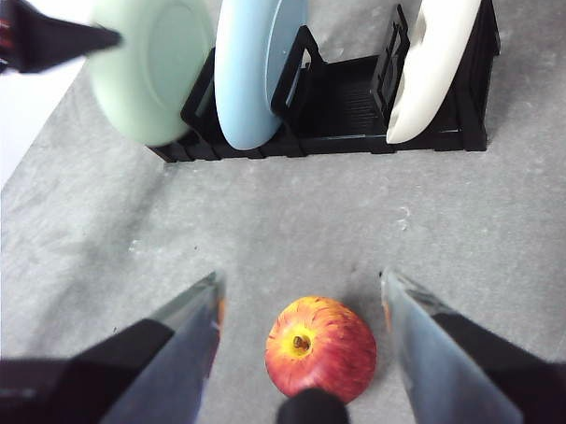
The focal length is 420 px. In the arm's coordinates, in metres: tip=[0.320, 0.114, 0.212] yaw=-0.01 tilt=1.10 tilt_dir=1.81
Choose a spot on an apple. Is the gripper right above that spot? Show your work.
Apple: at (320, 346)
Spot straight below the gripper: (436, 409)
Error right in the picture: about -0.053 m
Error up in the picture: about 0.027 m
Picture right, in the arm's axes = (cos(yaw), sin(yaw)) = (cos(-0.01), sin(-0.01)) = (1.000, -0.010)
Picture up, in the arm's axes = (-sin(yaw), cos(yaw)) = (0.010, 1.000)
Move = error right * picture right + error up * picture up = -0.053 * (1.000, -0.010) + 0.027 * (0.010, 1.000) = (-0.053, 0.028) m
Goal = tip + move = (0.320, 0.114) + (-0.053, 0.028) = (0.267, 0.142) m
Length of the move = sqrt((-0.053)^2 + 0.028^2) = 0.060 m
Lined up (within 0.02 m)? 0.060 >= 0.02, so no
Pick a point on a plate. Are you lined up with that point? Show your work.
Plate: at (144, 78)
Spot straight below the gripper: (436, 409)
Error right in the picture: about -0.195 m
Error up in the picture: about 0.277 m
Picture right, in the arm's axes = (cos(yaw), sin(yaw)) = (cos(-0.01), sin(-0.01)) = (1.000, -0.010)
Picture up, in the arm's axes = (-sin(yaw), cos(yaw)) = (0.010, 1.000)
Move = error right * picture right + error up * picture up = -0.195 * (1.000, -0.010) + 0.277 * (0.010, 1.000) = (-0.192, 0.279) m
Goal = tip + move = (0.320, 0.114) + (-0.192, 0.279) = (0.128, 0.393) m
Length of the move = sqrt((-0.192)^2 + 0.279^2) = 0.339 m
Lined up (within 0.02 m)? 0.339 >= 0.02, so no
